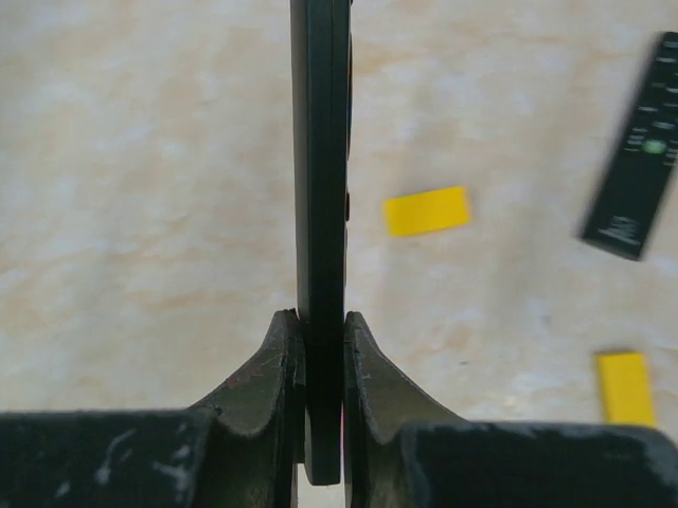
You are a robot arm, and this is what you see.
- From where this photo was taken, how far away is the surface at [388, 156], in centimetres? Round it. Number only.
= 32
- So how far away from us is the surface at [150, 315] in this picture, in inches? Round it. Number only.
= 13
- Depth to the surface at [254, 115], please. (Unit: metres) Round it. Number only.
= 0.34
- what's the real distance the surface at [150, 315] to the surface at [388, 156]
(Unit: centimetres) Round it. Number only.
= 20
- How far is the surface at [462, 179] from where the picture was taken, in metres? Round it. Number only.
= 0.32
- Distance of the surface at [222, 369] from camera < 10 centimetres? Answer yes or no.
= No
